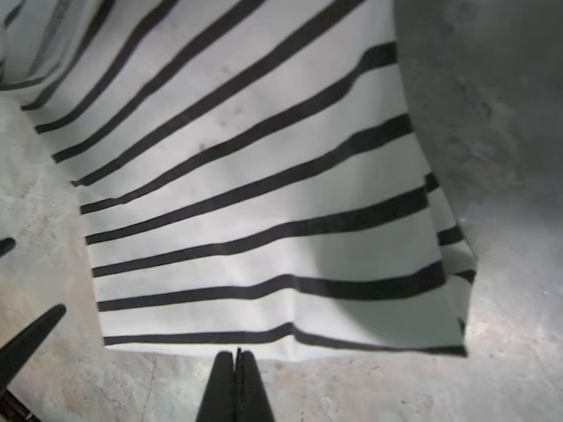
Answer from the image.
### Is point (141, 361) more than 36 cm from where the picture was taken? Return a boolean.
False

